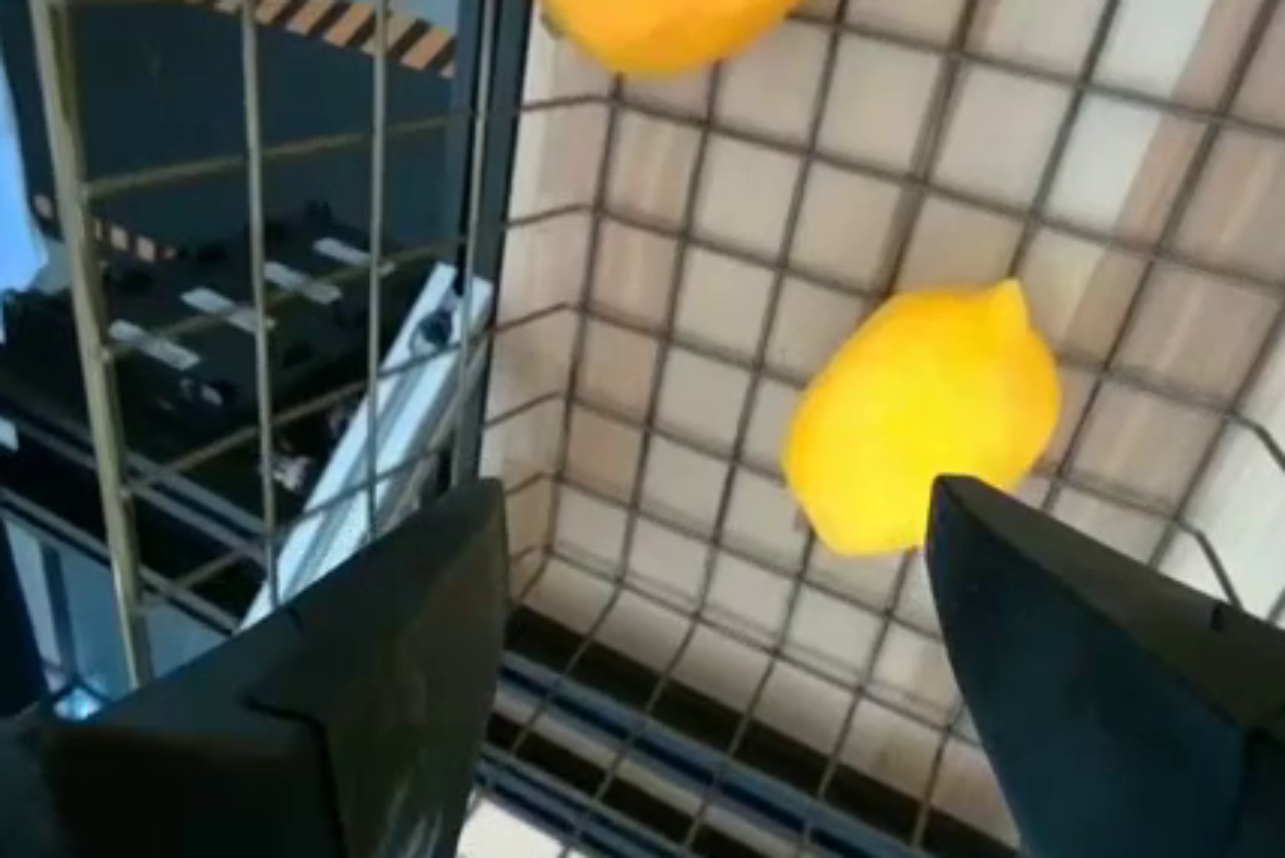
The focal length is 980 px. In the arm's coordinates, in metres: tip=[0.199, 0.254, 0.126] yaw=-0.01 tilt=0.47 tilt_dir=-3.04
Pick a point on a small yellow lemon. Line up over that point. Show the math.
Small yellow lemon: at (928, 407)
Going straight down, the gripper lands at: (945, 236)
Offset right in the picture ≈ 0.007 m
Offset up in the picture ≈ -0.022 m
Picture right, in the arm's axes = (cos(yaw), sin(yaw)) = (cos(-0.01), sin(-0.01)) = (1.000, -0.010)
Picture up, in the arm's axes = (-sin(yaw), cos(yaw)) = (0.010, 1.000)
Move = offset right × picture right + offset up × picture up = 0.007 × (1.000, -0.010) + (-0.022) × (0.010, 1.000) = (0.007, -0.022) m
New position = tip + move = (0.199, 0.254) + (0.007, -0.022) = (0.206, 0.232) m
Length of the move = √(0.007² + (-0.022)²) = 0.023 m
Lined up before moving (within 0.02 m)? 0.023 ≥ 0.02, so no
